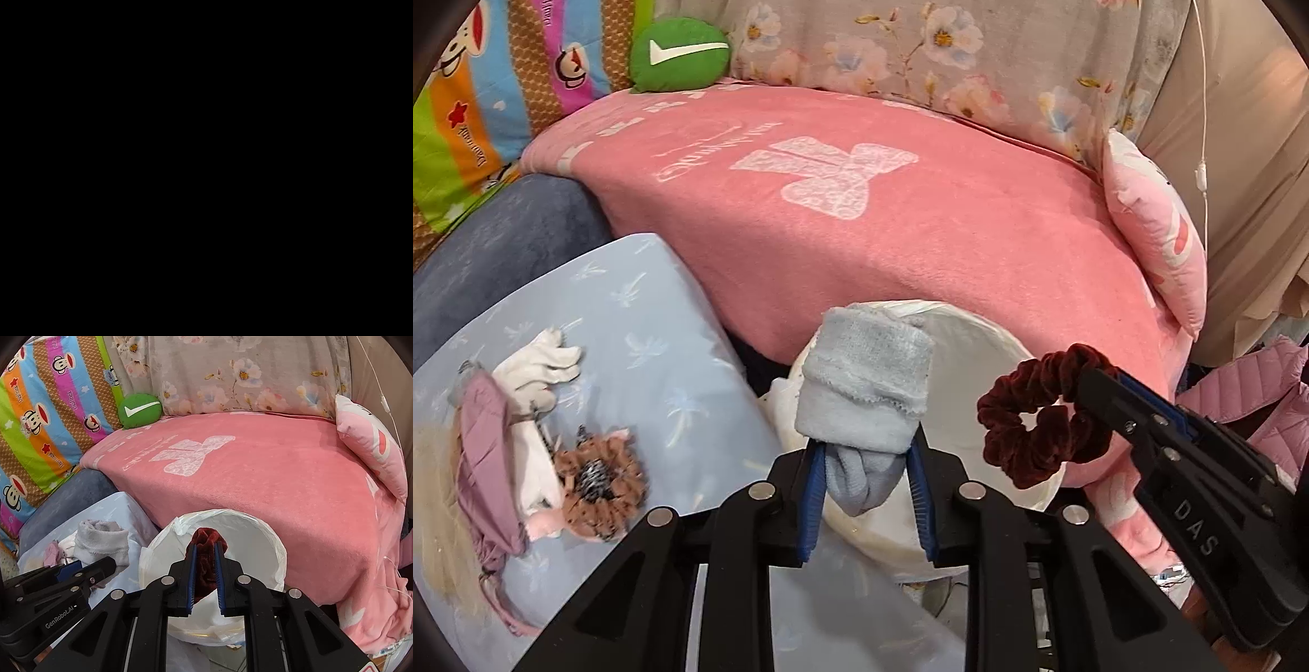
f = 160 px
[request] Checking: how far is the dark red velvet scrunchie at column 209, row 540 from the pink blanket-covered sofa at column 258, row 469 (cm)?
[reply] 30.6 centimeters
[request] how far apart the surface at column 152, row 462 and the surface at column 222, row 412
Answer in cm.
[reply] 60.7 centimeters
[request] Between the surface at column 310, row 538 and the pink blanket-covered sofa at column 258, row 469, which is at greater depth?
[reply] The pink blanket-covered sofa at column 258, row 469
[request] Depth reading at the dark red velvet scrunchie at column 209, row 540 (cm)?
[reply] 12.9 centimeters
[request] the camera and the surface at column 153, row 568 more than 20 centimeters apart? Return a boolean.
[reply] True
